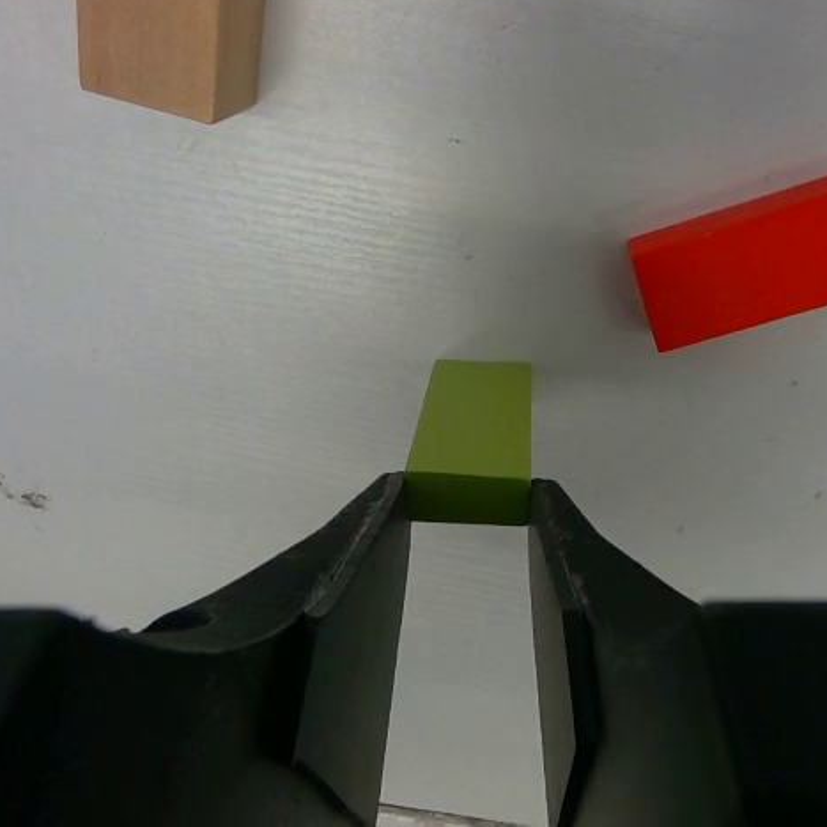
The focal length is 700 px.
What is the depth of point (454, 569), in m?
0.216
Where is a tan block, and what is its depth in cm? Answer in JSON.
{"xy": [174, 43], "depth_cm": 12.1}
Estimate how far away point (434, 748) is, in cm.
26.6
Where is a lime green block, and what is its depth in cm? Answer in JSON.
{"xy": [471, 441], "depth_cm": 14.7}
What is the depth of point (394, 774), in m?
0.277
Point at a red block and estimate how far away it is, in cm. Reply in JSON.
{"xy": [757, 259], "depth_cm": 14.7}
